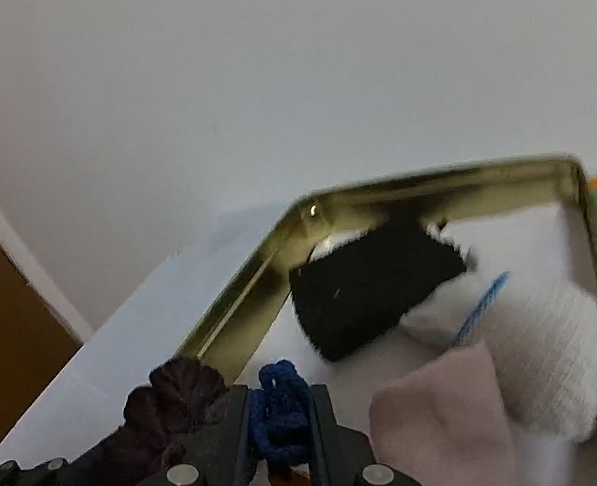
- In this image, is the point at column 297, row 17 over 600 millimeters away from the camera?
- no
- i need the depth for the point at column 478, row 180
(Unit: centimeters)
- 22.5 centimeters
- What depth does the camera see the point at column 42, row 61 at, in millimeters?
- 438 millimeters
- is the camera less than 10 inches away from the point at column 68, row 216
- no
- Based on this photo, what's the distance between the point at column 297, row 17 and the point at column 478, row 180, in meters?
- 0.186 meters
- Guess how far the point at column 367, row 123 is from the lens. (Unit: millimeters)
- 324 millimeters
